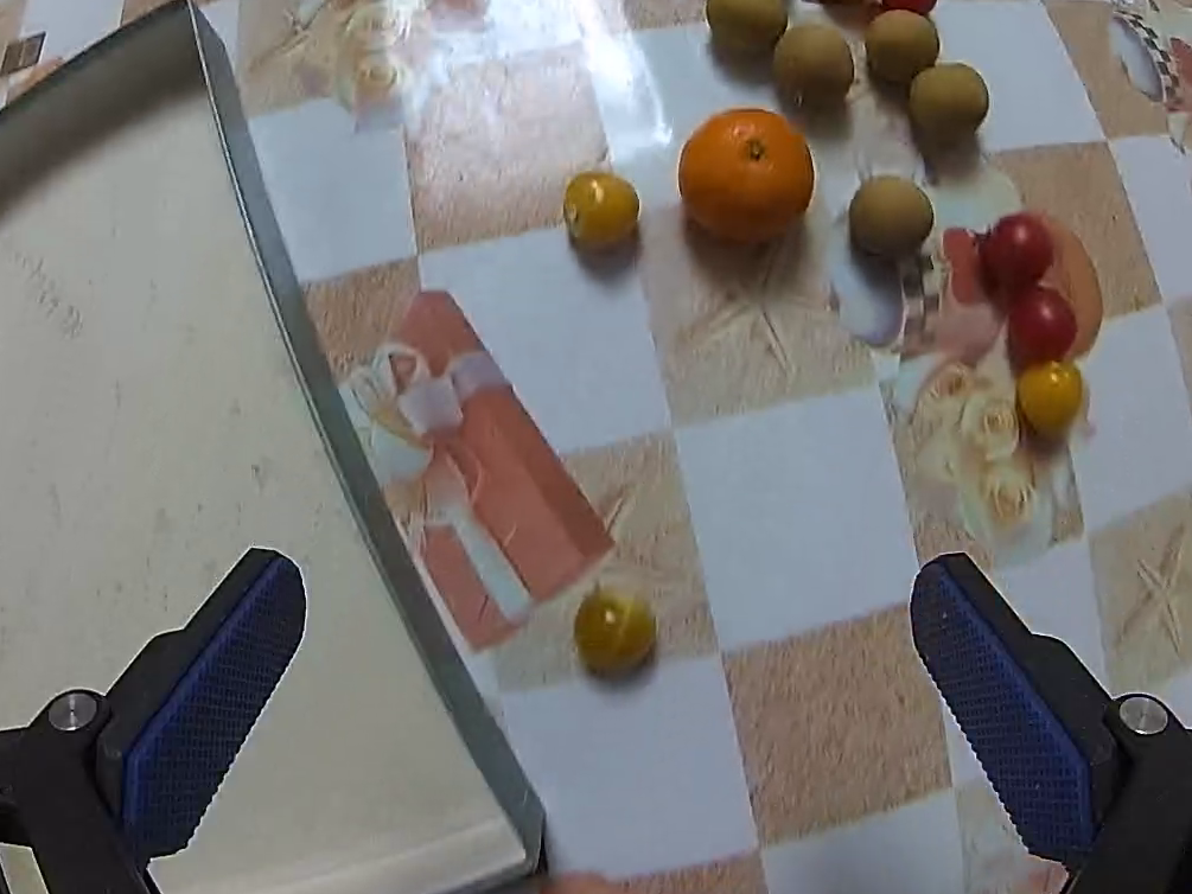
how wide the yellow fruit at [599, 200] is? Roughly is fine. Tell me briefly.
Something like 0.02 metres.
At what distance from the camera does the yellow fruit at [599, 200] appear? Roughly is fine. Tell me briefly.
Around 0.20 metres.
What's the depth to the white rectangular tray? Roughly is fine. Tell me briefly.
Maybe 0.20 metres.
